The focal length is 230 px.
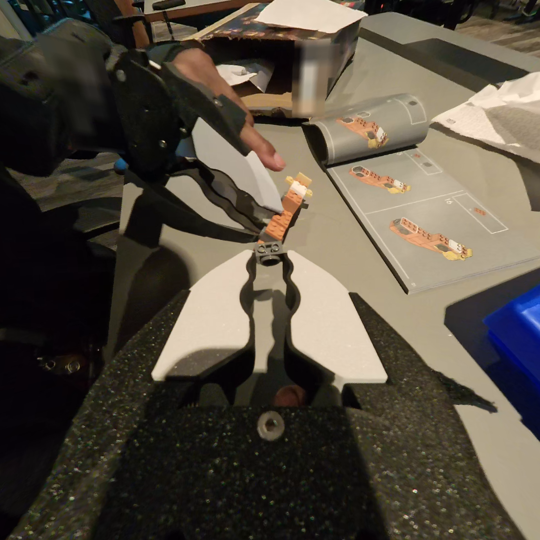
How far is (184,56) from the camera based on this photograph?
169 millimetres

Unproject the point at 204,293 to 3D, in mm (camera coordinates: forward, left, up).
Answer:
(93, 27, -10)

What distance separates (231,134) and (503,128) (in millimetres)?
354

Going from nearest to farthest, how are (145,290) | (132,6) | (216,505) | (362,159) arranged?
(216,505), (145,290), (362,159), (132,6)

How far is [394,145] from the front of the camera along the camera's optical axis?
278 mm

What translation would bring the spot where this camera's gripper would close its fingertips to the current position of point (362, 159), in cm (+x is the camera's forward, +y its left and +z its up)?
(14.4, -11.7, 13.1)

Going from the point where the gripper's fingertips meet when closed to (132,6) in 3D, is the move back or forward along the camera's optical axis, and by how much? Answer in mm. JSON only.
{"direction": "forward", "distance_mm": 1806}

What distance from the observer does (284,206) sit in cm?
21.5

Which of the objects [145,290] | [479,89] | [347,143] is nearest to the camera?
[145,290]

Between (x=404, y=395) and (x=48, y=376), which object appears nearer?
(x=404, y=395)

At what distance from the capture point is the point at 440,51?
481 mm

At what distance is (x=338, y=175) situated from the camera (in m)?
0.275

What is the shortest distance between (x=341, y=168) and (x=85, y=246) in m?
0.309

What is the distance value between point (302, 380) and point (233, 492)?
0.037 meters

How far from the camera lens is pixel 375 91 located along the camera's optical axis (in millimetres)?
401

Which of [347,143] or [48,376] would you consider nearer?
[48,376]

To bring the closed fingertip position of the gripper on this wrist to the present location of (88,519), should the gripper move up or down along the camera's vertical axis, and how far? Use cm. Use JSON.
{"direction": "down", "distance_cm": 5.1}

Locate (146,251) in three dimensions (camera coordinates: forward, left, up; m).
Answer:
(0.240, 0.130, 0.020)

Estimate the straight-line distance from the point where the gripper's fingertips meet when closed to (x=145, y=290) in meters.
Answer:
0.139

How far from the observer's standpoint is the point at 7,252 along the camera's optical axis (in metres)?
0.169

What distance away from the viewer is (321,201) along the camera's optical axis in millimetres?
261

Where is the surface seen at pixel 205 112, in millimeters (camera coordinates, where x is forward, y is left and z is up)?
(155, 44, 108)

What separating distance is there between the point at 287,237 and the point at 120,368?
19.1cm

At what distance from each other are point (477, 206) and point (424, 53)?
477 millimetres

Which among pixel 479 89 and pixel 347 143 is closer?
pixel 347 143

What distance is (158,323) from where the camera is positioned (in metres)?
0.079

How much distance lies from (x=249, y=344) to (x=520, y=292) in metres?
0.237
